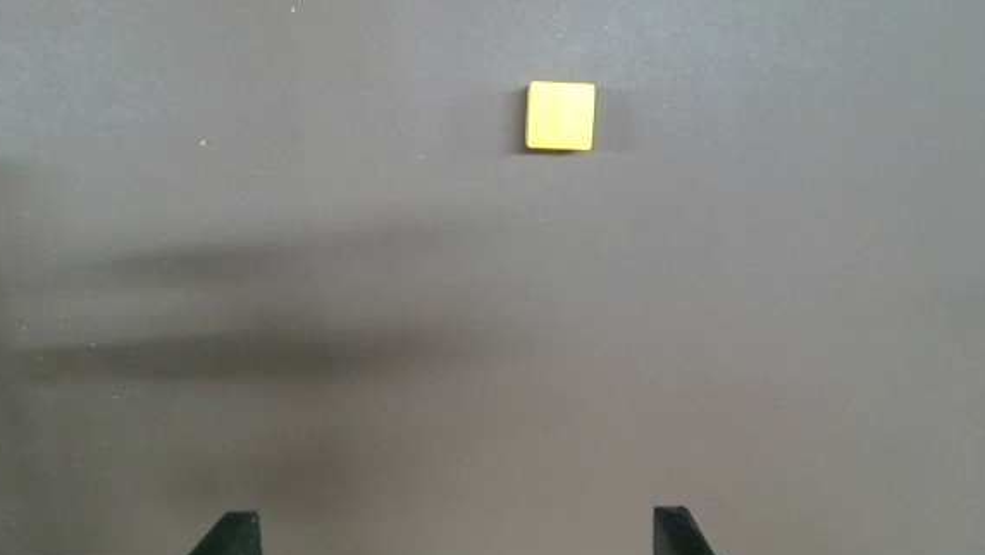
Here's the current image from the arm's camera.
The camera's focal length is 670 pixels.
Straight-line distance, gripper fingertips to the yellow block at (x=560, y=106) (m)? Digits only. 0.40
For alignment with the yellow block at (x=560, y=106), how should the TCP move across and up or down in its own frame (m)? right: 0.06, then up: 0.15
